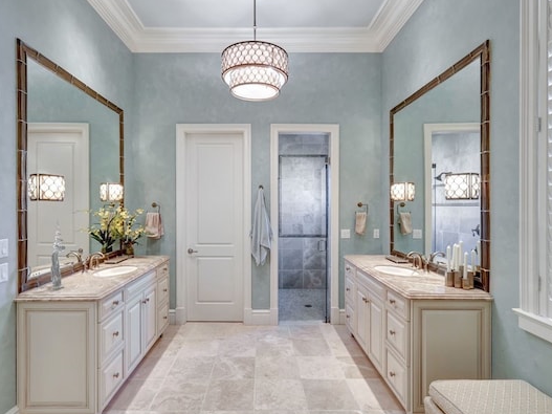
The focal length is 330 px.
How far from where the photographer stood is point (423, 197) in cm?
301

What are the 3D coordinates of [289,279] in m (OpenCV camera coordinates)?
(0.23, 1.26, 5.82)

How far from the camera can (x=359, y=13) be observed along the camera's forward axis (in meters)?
3.55

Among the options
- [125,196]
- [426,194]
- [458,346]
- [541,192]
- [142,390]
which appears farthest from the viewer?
[125,196]

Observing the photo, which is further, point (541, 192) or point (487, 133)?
point (487, 133)

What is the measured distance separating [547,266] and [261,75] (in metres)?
2.07

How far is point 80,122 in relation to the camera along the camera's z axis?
275cm

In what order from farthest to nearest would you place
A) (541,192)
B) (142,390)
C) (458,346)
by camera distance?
(142,390) → (458,346) → (541,192)

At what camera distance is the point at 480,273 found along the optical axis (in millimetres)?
2252

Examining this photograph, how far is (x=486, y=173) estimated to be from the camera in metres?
2.20

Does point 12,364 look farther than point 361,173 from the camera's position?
No

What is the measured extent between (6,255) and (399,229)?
332cm

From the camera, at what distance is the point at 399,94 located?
3.55 metres

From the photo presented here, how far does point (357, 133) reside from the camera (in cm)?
405

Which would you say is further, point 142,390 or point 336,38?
point 336,38

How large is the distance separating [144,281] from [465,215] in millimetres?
2640

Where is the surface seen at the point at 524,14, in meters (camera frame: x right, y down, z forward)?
(1.33, -1.03, 1.88)

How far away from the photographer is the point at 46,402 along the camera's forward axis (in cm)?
200

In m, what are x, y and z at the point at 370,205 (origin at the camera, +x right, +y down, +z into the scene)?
(1.12, -0.01, 4.07)

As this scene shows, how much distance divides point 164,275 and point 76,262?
990 millimetres

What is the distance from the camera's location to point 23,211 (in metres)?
2.08

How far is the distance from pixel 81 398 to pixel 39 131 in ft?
5.82

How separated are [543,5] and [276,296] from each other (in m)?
3.34
